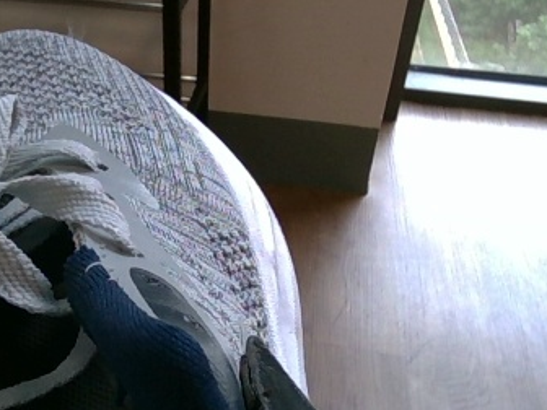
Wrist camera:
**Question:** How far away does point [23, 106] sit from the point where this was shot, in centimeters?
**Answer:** Estimated at 16 cm.

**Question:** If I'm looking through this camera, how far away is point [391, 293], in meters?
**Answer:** It's 0.85 m away.

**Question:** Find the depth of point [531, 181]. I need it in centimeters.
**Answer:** It's roughly 113 cm from the lens.

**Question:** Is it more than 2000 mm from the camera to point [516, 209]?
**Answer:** nope

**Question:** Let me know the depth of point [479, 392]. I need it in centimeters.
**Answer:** Maybe 74 cm.

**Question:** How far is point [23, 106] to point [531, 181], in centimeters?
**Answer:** Close to 108 cm.

